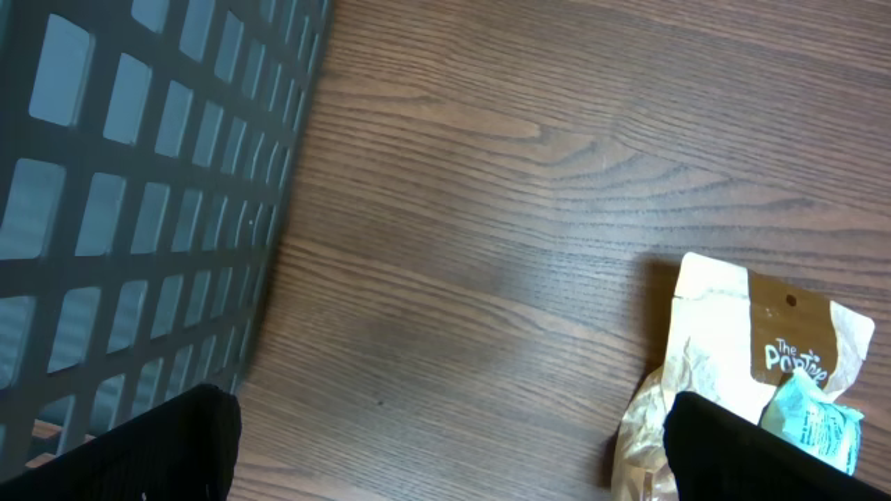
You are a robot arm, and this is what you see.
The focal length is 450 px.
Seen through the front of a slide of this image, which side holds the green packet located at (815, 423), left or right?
Right
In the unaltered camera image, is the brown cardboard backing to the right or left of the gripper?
Right
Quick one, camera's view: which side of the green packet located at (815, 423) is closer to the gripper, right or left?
Left
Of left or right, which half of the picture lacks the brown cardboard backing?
Left
